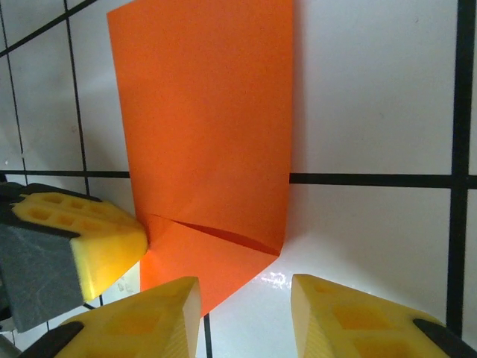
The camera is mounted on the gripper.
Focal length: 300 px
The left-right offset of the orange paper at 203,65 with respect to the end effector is 17 mm to the left.
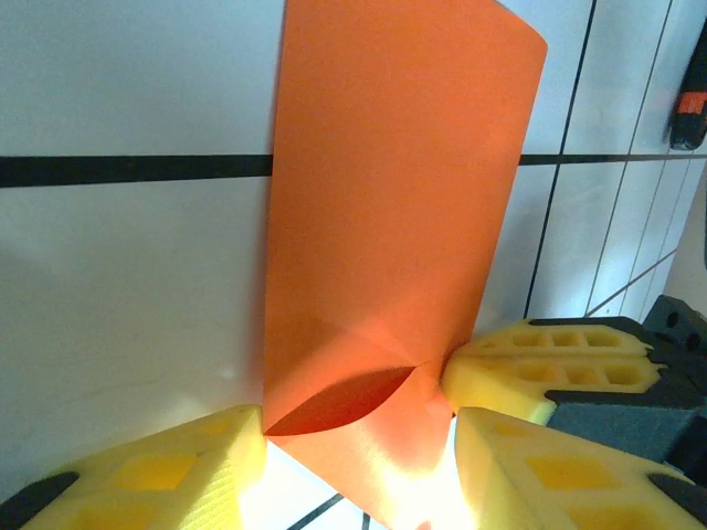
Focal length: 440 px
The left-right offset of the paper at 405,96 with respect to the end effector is 11 mm to the right.
